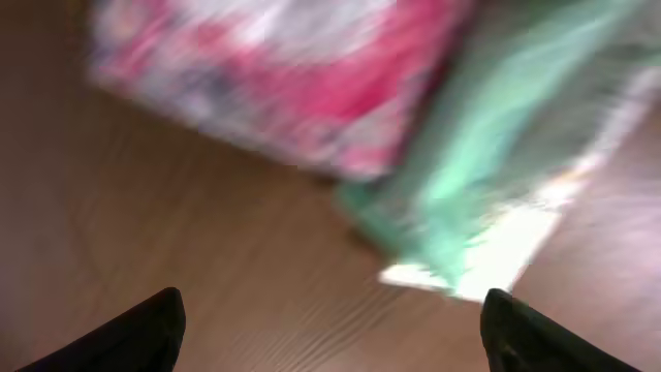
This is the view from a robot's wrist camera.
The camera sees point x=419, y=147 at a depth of 17.9 centimetres.
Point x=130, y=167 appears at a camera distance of 19.9 centimetres.
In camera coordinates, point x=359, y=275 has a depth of 20.3 centimetres.
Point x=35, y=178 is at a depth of 20.6 centimetres.
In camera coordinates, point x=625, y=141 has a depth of 17.3 centimetres.
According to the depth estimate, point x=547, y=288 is 19.6 centimetres from the camera.
